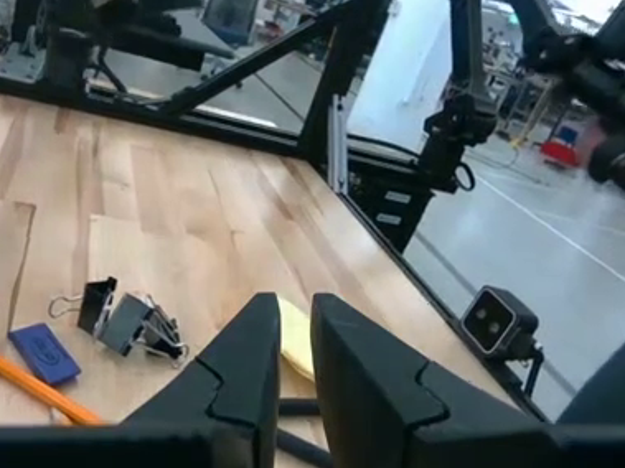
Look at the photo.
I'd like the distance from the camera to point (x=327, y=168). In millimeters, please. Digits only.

799

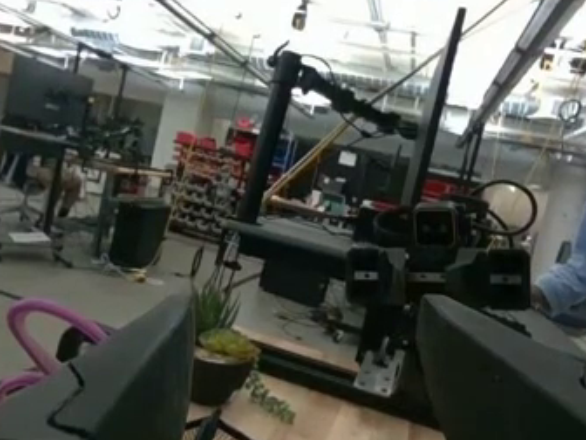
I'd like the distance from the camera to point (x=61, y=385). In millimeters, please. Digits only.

67

